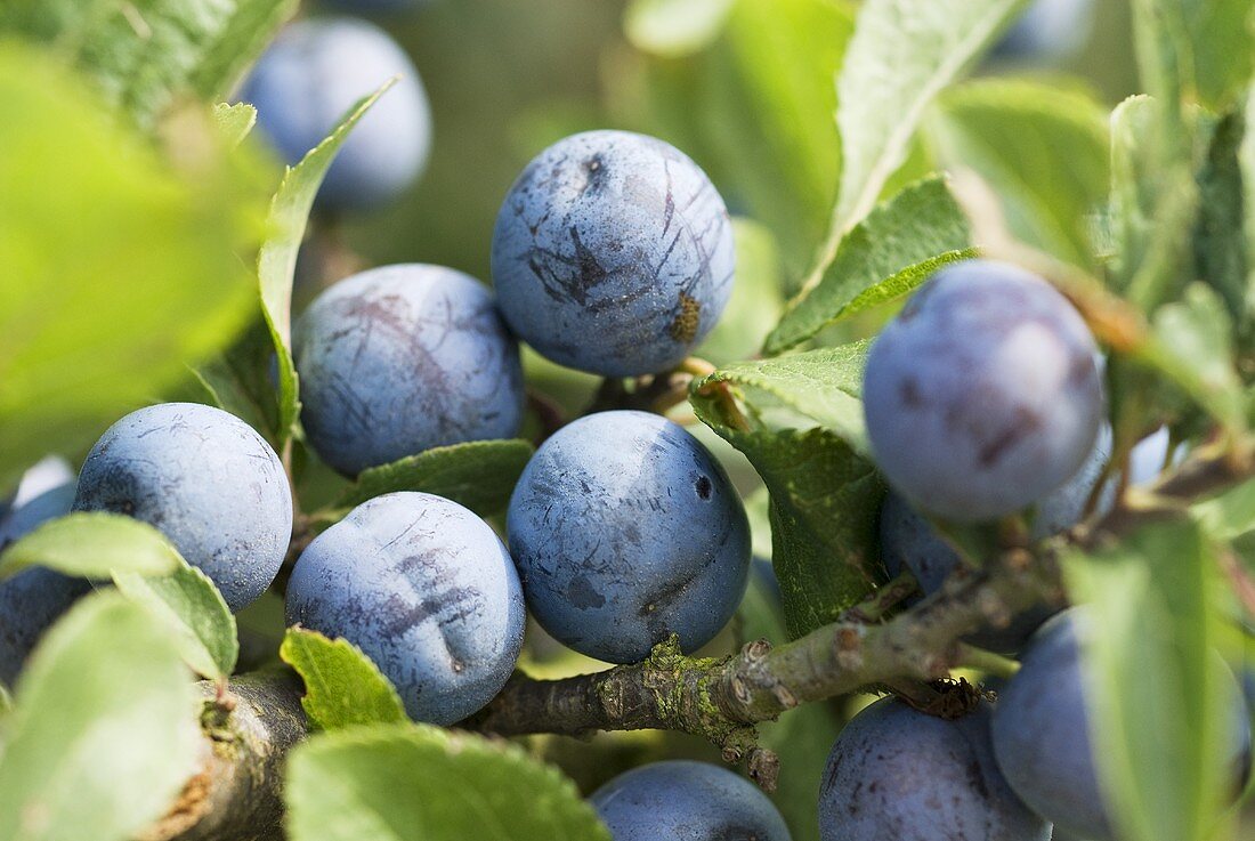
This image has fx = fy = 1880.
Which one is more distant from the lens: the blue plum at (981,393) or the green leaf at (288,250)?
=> green leaf
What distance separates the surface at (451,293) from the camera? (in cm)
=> 13.0
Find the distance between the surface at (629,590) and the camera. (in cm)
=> 11.6
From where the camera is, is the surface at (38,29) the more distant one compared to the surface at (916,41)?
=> no
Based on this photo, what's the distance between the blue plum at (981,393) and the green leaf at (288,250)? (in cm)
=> 4.9
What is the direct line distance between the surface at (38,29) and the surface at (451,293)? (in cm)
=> 3.3
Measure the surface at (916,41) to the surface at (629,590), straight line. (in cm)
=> 5.1
